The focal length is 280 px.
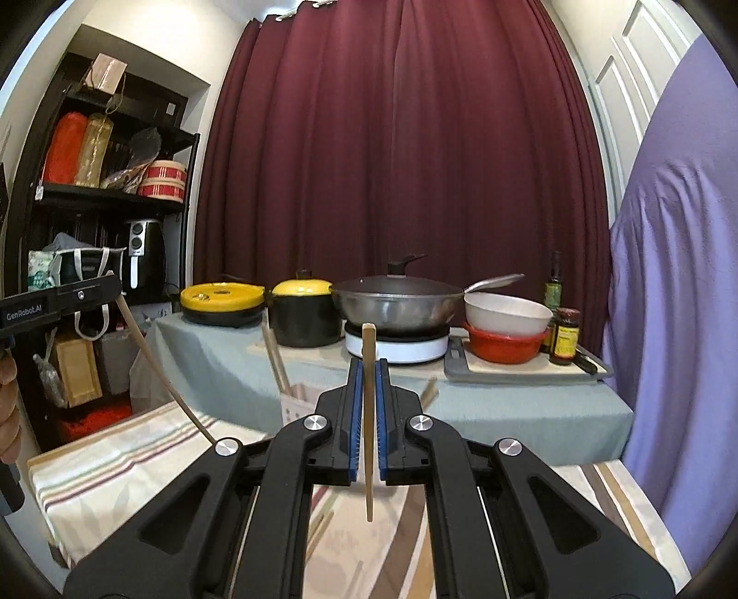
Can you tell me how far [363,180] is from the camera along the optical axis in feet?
3.429

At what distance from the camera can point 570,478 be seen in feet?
1.044

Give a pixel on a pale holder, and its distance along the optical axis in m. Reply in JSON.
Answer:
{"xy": [294, 401], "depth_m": 0.379}

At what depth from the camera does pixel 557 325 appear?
21.81 inches

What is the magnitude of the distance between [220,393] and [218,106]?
1394 mm

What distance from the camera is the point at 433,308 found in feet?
1.879

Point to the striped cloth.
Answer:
[115,466]

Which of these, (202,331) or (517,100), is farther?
(517,100)

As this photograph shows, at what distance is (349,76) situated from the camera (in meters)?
0.951

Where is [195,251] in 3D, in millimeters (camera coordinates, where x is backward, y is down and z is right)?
(-1157, -219, -823)

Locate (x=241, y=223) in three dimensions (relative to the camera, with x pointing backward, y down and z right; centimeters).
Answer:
(-118.2, -34.3, -58.5)

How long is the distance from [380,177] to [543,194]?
0.620 meters

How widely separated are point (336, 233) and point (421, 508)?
96.8 centimetres

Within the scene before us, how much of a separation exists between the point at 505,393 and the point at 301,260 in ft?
3.062

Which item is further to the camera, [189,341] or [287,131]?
[287,131]

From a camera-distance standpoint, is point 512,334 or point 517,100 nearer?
point 512,334

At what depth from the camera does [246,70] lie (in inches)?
41.59

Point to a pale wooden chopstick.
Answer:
(368, 415)

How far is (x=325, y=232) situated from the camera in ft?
3.601

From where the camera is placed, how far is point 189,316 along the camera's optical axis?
0.763 meters
